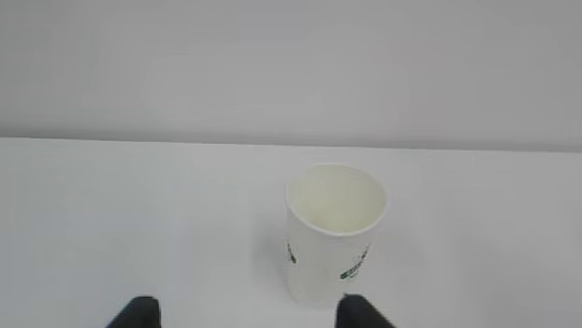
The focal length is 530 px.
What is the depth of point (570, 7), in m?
0.570
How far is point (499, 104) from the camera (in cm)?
65.9
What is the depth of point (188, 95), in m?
0.654
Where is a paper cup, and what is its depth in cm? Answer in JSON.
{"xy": [335, 201], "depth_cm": 47.7}
